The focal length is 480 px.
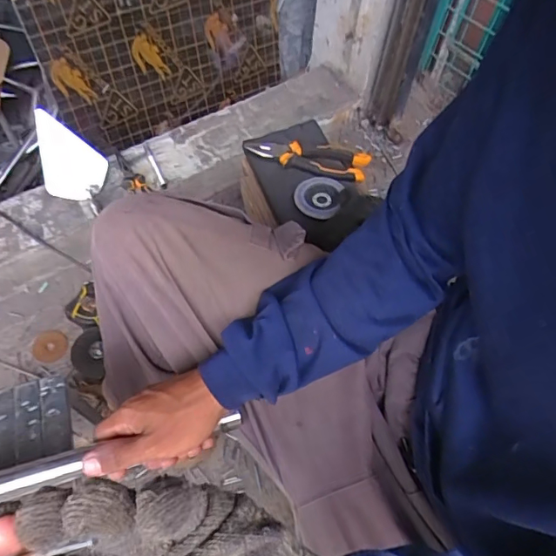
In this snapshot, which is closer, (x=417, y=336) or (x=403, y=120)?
(x=417, y=336)

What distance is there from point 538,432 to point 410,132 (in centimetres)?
108.5

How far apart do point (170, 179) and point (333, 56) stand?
0.53 m

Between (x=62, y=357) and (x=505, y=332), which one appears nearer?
(x=505, y=332)

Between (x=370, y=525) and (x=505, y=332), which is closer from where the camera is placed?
(x=505, y=332)

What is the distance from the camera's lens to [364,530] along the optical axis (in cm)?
40.5

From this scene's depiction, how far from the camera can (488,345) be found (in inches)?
13.56

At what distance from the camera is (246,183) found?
2.565 feet

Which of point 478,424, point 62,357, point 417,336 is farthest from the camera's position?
point 62,357

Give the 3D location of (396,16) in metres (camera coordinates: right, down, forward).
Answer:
(0.246, -0.540, 1.003)

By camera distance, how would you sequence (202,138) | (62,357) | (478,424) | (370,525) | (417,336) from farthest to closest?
(202,138)
(62,357)
(417,336)
(370,525)
(478,424)

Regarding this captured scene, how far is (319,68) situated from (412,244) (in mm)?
954

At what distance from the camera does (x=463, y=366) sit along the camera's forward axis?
0.40 meters

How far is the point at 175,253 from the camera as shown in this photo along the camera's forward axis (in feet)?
1.56

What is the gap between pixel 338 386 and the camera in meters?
0.45

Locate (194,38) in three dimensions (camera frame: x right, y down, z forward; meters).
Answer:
(-0.183, -0.525, 1.065)

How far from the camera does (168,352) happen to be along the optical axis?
18.94 inches

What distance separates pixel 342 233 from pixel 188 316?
0.960 feet

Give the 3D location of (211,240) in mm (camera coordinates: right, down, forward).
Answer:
(-66, -38, 481)

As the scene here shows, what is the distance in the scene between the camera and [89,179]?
99.3cm

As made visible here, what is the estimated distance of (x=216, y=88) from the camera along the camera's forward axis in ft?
3.83

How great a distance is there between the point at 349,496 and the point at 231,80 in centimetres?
102.4

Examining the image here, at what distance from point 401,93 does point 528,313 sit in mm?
965
